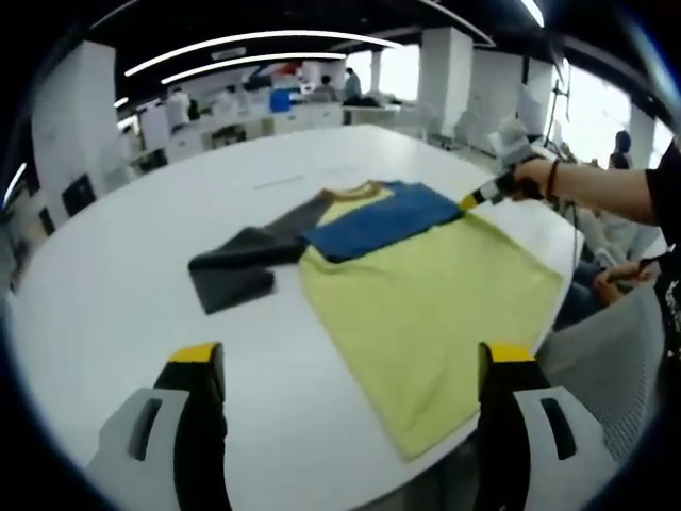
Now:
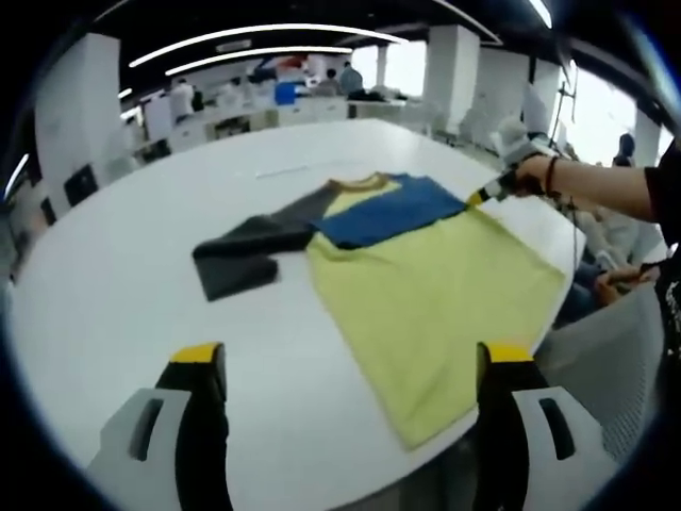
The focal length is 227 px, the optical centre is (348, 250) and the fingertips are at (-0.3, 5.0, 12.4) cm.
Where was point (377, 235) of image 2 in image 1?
[368, 246]
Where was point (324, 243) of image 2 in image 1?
[315, 256]
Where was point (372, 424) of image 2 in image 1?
[368, 432]
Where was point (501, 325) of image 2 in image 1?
[498, 330]
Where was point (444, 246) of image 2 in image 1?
[438, 253]
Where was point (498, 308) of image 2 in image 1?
[495, 313]
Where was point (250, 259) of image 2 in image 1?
[246, 271]
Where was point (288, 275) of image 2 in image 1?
[283, 287]
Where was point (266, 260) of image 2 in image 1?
[262, 273]
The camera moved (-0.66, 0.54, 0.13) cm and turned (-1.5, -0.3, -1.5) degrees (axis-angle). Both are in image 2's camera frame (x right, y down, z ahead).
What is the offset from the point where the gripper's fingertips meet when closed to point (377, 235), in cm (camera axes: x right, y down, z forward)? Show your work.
In image 1: (368, 246)
Lens distortion: small
Without the rotation = (368, 246) rotated by (1.5, 0.3, 1.5) degrees = (369, 241)
Shift in x = 369 - 377 = -8 px, too small to triangulate
Estimated depth ≈ 31.2 cm
Right of the camera = (x - centre x) · depth / focal length = (377 - 348) · 31.2 / 227 = 4.0 cm
Down from the camera = (y - centre y) · depth / focal length = (235 - 250) · 31.2 / 227 = -2.1 cm
From the fingertips = (right, down, depth) - fingertips = (4.0, -2.1, 31.2) - (-0.3, 5.0, 12.4) = (4.3, -7.1, 18.8) cm
Between the fingers? no
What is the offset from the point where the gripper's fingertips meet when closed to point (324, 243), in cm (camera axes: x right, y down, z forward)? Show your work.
In image 1: (315, 256)
Lens distortion: small
Without the rotation = (315, 256) rotated by (1.5, 0.3, 1.5) degrees = (316, 249)
Shift in x = 316 - 324 = -8 px, too small to triangulate
Estimated depth ≈ 29.5 cm
Right of the camera ≈ -3.3 cm
Down from the camera ≈ -0.9 cm
From the fingertips = (right, down, depth) - fingertips = (-3.3, -0.9, 29.5) - (-0.3, 5.0, 12.4) = (-3.0, -5.9, 17.1) cm
Between the fingers? no
